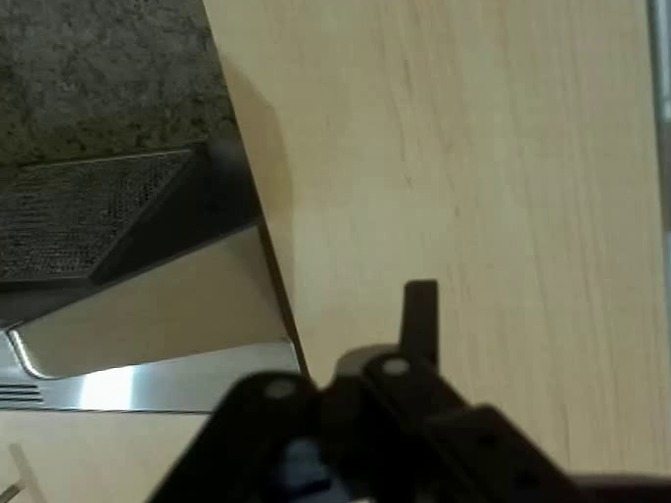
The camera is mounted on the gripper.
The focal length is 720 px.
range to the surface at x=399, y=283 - 46.2cm
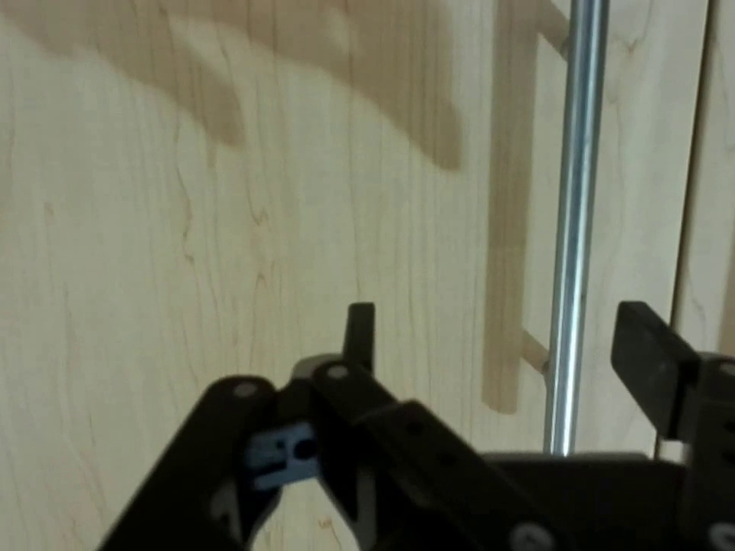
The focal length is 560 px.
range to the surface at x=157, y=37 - 23.1cm
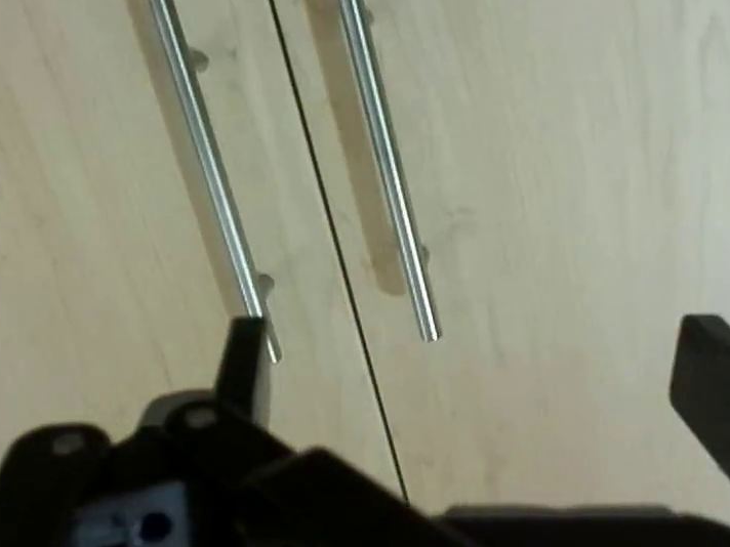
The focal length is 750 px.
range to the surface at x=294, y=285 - 43.0cm
